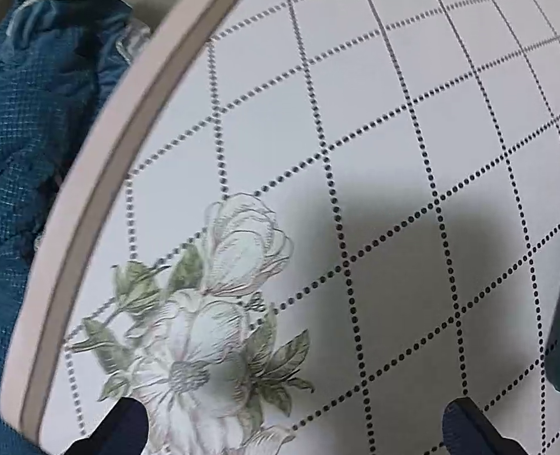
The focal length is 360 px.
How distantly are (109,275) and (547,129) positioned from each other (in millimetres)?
296

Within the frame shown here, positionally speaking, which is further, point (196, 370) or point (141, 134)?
point (141, 134)

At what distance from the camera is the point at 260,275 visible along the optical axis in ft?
0.602

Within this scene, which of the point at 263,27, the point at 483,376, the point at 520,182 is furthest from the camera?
the point at 263,27

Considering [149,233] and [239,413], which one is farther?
[149,233]

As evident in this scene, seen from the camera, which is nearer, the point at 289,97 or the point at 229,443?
the point at 229,443

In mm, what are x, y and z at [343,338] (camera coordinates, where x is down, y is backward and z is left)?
(56, -174, -32)

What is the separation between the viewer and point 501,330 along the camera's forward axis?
168mm

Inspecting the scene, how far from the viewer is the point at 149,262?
0.189m

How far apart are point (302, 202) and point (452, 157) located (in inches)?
3.63

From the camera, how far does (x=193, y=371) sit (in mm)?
175

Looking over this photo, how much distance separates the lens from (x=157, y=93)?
0.212 metres

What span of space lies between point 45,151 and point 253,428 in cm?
60.4

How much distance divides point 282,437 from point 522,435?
14.6 cm

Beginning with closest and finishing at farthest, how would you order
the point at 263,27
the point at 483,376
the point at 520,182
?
1. the point at 483,376
2. the point at 520,182
3. the point at 263,27

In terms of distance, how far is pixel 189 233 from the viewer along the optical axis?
19.1 centimetres

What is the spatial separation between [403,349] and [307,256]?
7.0cm

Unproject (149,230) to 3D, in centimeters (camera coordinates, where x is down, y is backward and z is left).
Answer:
(0.0, -19.3, 7.3)

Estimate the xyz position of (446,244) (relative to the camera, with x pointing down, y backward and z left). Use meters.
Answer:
(0.007, -0.181, -0.090)

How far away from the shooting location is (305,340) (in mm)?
175

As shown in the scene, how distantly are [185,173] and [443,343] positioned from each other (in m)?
0.169

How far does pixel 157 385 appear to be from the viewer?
0.572ft

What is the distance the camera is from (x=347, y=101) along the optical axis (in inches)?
7.94
